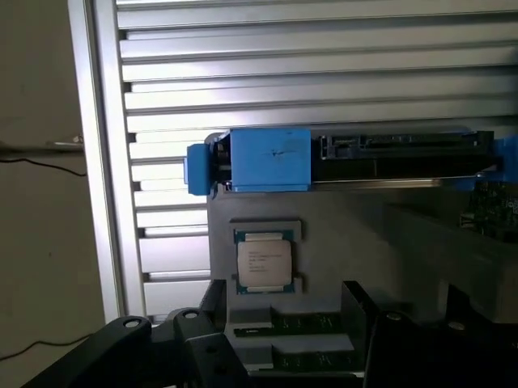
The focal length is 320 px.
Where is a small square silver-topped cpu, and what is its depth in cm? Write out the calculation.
Position in the image: (263, 260)
Edges: (238, 267), (291, 264)
Size in the image = √((291 - 238)² + (267 - 264)²) = 53 px
Actual size ≈ 4.2 cm
Depth = focal length · actual size / size in the image = 320 · 4.2 / 53 = 25.4 cm
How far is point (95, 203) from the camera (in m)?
0.263
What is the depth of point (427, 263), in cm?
19.0
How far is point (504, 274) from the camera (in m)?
0.127
